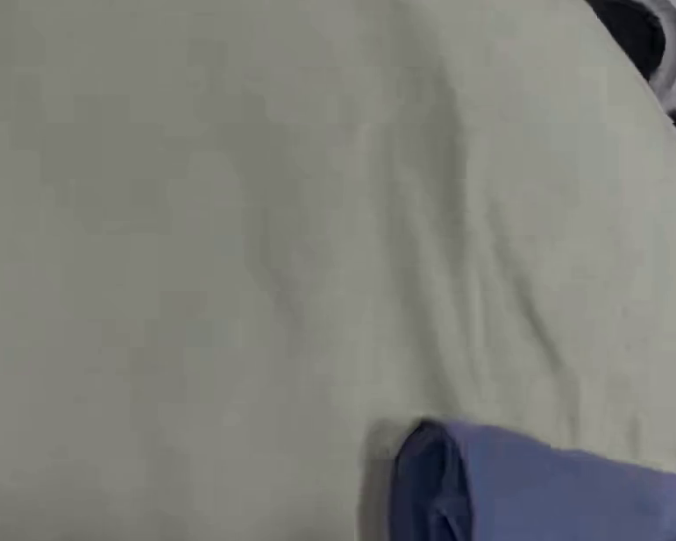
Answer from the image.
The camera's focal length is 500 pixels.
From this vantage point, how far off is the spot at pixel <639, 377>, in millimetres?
298 millimetres
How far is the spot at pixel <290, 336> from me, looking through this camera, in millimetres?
150 millimetres
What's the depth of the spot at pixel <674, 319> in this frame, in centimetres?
40.6 centimetres
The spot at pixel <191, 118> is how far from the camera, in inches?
6.1 inches
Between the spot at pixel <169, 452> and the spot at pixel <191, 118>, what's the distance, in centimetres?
9.8 centimetres
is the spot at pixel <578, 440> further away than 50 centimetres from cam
no
